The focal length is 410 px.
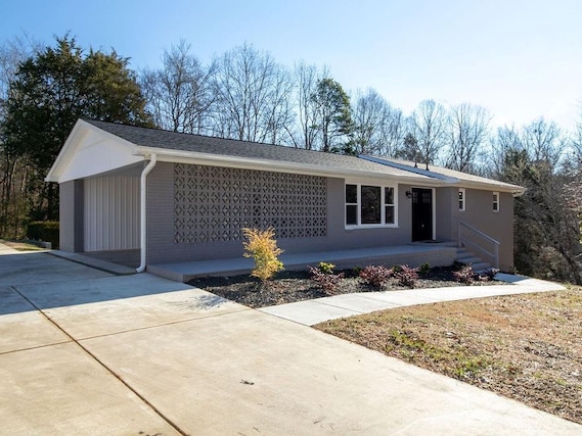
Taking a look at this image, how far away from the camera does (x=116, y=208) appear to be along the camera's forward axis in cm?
1384

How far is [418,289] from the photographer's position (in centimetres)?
870

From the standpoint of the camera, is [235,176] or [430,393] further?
[235,176]

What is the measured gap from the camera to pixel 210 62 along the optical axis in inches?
1134

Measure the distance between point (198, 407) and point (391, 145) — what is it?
32.4m

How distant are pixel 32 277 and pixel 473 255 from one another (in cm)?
1354

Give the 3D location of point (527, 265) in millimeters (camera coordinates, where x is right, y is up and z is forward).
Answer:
(15418, -3139, 26908)

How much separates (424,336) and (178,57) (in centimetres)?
2811

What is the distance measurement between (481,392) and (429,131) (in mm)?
34318

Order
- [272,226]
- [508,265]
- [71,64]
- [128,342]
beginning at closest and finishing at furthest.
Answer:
[128,342], [272,226], [508,265], [71,64]

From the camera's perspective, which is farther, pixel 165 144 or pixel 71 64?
pixel 71 64

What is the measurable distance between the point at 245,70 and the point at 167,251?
22.6 metres

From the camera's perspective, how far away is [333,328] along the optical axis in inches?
205

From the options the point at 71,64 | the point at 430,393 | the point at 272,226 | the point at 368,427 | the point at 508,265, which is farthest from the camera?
the point at 71,64

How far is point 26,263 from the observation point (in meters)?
10.4

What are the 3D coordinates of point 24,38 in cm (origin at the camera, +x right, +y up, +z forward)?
(-1752, 1182, 2615)

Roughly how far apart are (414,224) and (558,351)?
36.6 ft

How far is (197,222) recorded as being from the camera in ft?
31.6

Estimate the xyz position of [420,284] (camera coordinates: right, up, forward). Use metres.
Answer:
(2.95, -1.51, 9.30)

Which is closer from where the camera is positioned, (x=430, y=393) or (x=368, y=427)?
(x=368, y=427)

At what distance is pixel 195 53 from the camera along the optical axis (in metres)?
28.6

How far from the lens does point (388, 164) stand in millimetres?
16690

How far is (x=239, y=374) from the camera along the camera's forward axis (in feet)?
11.9
